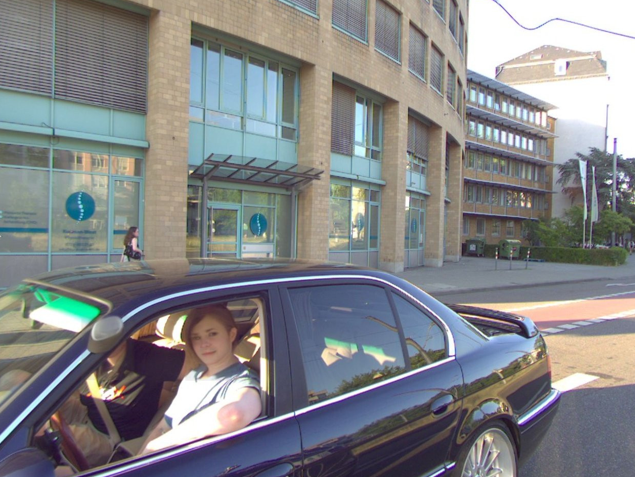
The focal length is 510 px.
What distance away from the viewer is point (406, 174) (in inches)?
846

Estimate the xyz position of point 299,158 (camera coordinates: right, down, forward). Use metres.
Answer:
(-0.60, -2.57, 16.95)

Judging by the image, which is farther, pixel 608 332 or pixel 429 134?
pixel 429 134

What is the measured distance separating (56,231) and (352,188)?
10.8m

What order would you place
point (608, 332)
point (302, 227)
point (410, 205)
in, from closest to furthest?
1. point (608, 332)
2. point (302, 227)
3. point (410, 205)

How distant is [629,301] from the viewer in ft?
46.1

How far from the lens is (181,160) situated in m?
13.1

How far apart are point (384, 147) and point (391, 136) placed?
1.68 ft

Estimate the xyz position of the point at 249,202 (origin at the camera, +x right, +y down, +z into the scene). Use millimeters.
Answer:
(-2100, -1068, 15570)

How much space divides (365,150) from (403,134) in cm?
185

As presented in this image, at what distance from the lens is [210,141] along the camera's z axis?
14.6 m

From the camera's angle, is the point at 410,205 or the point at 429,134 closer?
the point at 410,205

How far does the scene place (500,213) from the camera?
51.9 meters

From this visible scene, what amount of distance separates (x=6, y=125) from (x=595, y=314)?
13.4 m

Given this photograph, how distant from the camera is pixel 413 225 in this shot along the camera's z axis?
24.2 m

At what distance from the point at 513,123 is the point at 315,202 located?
1717 inches

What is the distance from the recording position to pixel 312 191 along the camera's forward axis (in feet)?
54.4

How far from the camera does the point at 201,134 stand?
14.3 m

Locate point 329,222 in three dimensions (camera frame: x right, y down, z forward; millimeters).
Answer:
(395, -541, 17338)

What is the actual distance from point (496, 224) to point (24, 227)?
5027 centimetres

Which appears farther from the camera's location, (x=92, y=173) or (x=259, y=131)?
(x=259, y=131)

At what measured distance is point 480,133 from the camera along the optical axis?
49981 mm

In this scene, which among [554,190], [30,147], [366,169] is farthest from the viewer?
[554,190]
